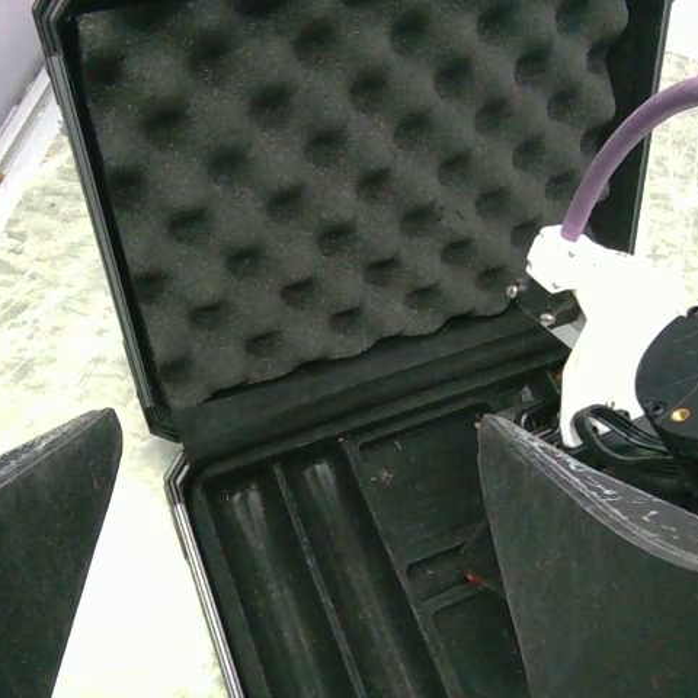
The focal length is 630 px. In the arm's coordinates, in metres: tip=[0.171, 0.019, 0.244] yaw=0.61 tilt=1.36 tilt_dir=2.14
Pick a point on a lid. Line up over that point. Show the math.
Lid: at (335, 149)
Where the gripper would land: (233, 562)
Error right in the picture: about 0.030 m
Error up in the picture: about 0.184 m
Picture right, in the arm's axes = (cos(yaw), sin(yaw)) = (cos(0.61), sin(0.61)) = (0.820, 0.573)
Picture up, in the arm's axes = (-sin(yaw), cos(yaw)) = (-0.573, 0.820)
Move = error right * picture right + error up * picture up = 0.030 * (0.820, 0.573) + 0.184 * (-0.573, 0.820) = (-0.081, 0.168) m
Goal = tip + move = (0.171, 0.019) + (-0.081, 0.168) = (0.090, 0.187) m
Length of the move = sqrt((-0.081)^2 + 0.168^2) = 0.187 m
Lined up before moving (within 0.02 m)? 0.187 >= 0.02, so no
